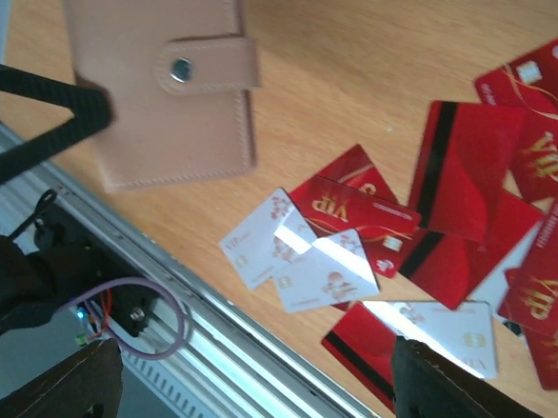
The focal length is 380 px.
direction to move the card holder at pixel (x=174, y=62) to reach the red VIP card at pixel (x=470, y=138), left or right: right
Sliding the red VIP card over to the card holder at pixel (x=174, y=62) would move it in the image in this vertical direction: up.
the card holder at pixel (x=174, y=62) is the destination; in depth from the camera, the red VIP card goes closer
